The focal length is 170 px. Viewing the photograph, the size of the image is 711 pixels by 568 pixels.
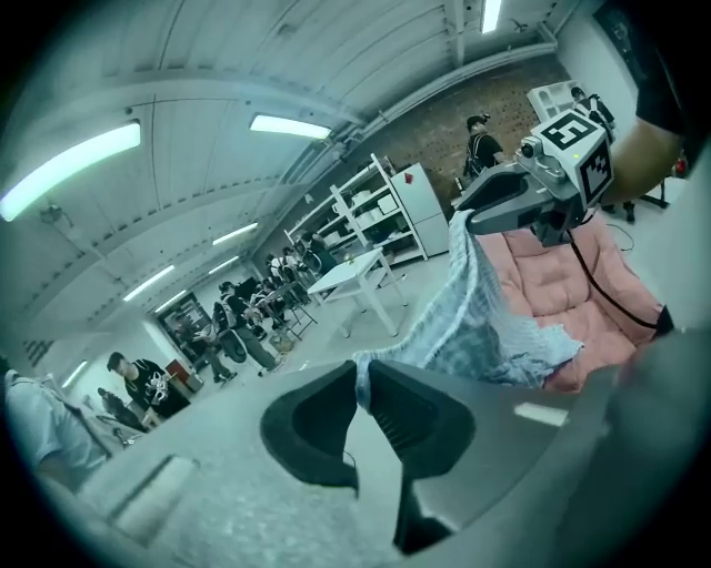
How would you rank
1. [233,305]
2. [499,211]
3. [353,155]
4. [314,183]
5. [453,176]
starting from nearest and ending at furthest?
[499,211] < [233,305] < [453,176] < [353,155] < [314,183]

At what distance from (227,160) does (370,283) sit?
8.541ft

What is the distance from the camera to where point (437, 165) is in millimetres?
2494

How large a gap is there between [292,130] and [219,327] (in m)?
2.762

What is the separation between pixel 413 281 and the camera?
251.4cm

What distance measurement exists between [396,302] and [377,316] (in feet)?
1.081

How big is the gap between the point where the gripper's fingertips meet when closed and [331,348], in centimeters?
217.7

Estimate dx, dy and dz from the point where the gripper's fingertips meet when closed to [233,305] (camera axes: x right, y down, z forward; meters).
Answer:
(-1.815, 0.350, 1.964)

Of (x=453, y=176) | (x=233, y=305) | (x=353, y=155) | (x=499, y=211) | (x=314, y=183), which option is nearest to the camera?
(x=499, y=211)

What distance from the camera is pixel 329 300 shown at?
1945 mm

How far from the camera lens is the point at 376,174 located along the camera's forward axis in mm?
2991

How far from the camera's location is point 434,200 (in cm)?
234.2

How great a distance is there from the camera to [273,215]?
15.886ft

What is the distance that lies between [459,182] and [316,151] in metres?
2.565

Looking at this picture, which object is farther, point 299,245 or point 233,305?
point 299,245

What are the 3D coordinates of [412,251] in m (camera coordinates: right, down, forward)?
(1.037, -0.516, 3.142)

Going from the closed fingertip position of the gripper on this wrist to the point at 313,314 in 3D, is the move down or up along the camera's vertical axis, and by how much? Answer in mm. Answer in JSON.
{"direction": "down", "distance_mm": 737}

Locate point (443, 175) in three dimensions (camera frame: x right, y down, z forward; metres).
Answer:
(1.507, -1.823, 2.533)

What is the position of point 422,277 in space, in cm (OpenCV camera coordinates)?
(95.8, 0.2, 243.5)

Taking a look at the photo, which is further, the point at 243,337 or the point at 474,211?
the point at 243,337

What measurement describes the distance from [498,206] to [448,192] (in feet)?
10.683

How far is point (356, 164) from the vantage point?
3118mm

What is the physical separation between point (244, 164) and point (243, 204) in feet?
4.646

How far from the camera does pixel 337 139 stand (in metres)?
2.570

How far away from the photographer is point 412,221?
2690 millimetres

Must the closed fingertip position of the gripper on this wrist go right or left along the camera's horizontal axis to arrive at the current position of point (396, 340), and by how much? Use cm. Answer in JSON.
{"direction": "right", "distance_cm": 37.0}

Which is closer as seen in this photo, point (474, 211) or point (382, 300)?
point (474, 211)
